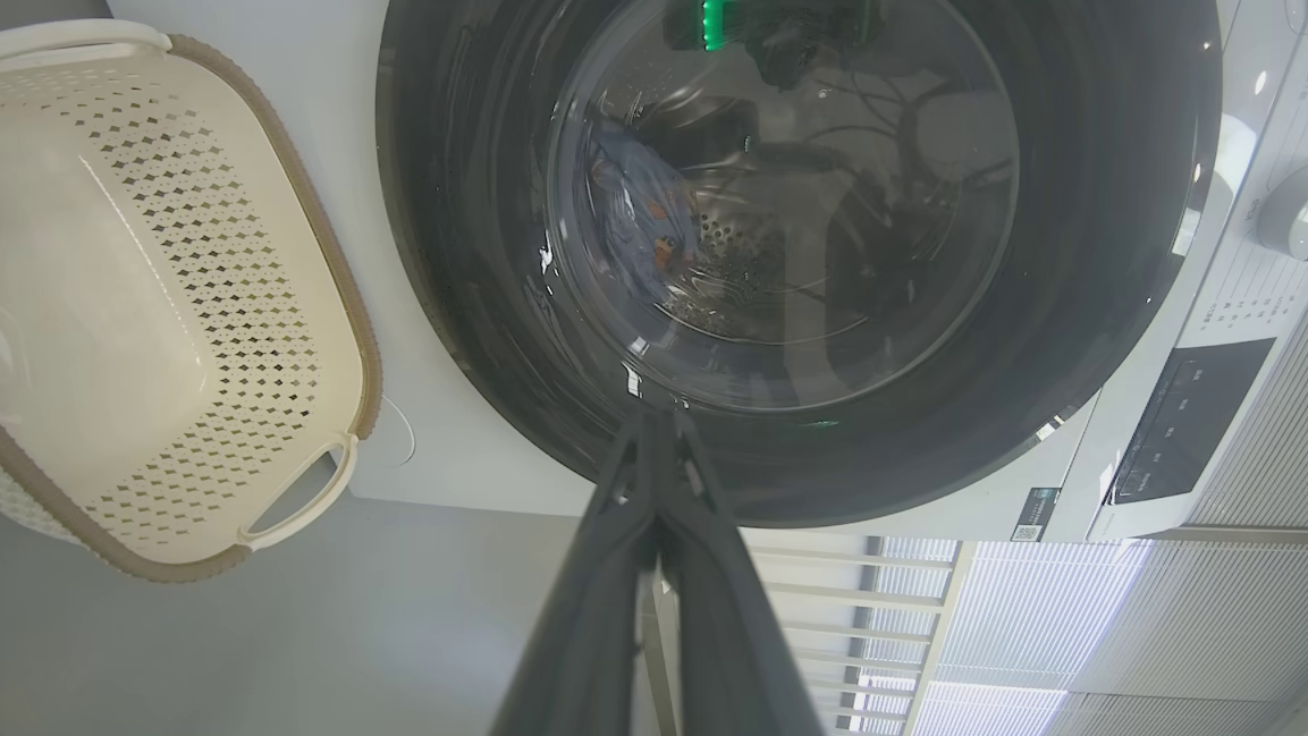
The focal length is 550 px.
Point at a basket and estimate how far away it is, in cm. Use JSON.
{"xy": [165, 361], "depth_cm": 41.1}
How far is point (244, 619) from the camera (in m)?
0.476
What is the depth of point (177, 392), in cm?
41.5
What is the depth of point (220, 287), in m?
0.401
